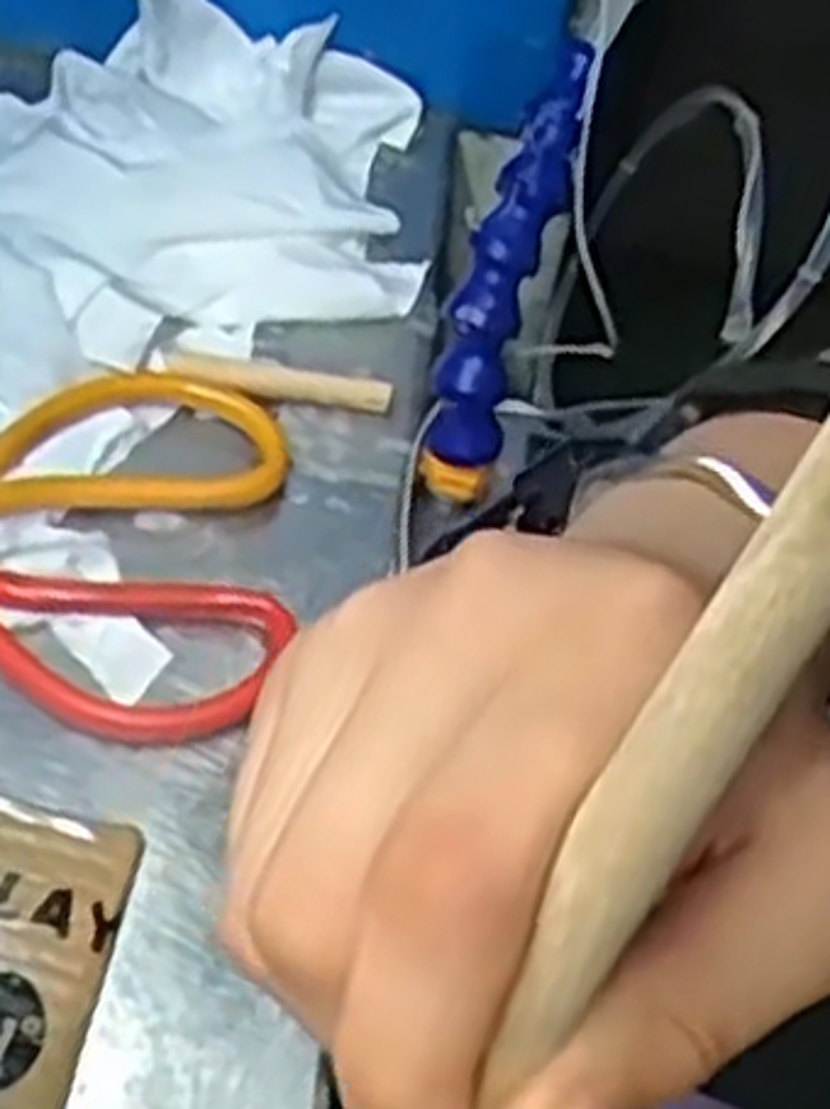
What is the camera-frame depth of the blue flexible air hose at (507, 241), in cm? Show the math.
Edges: (574, 37), (446, 501)
Real size parallel to the image plane ≈ 15.2 cm
Apparent size = √((574 − 446)² + (501 − 37)²) = 481 px
Focal length ≈ 1690 px
Depth = focal length × real size ÷ apparent size = 1690 × 15.2 ÷ 481 = 53.4 cm
